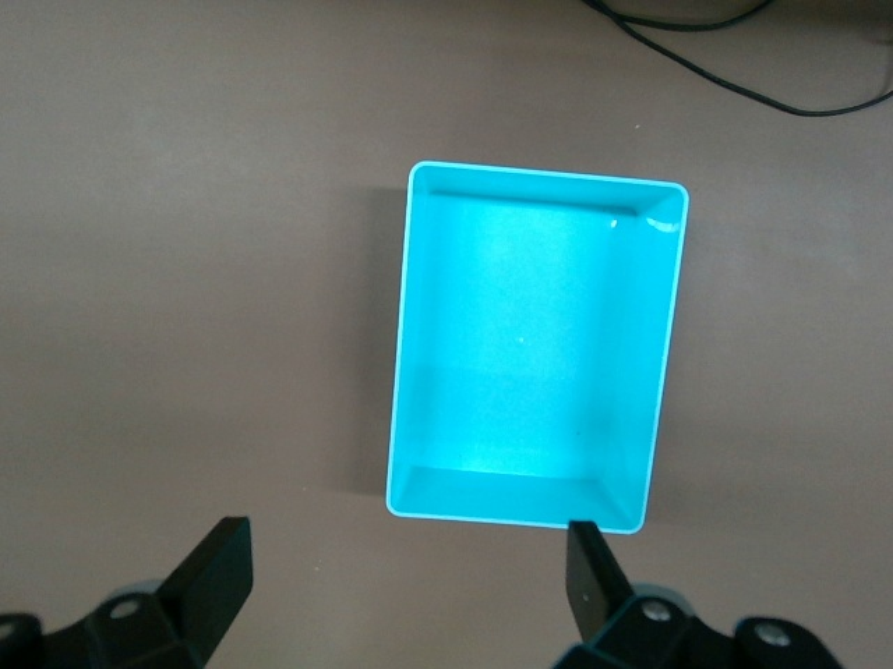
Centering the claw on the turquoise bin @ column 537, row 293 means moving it 10.8 cm to the right and 5.8 cm up.
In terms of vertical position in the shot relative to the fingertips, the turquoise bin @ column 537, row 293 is further up.
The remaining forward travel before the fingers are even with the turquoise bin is 41.5 cm.
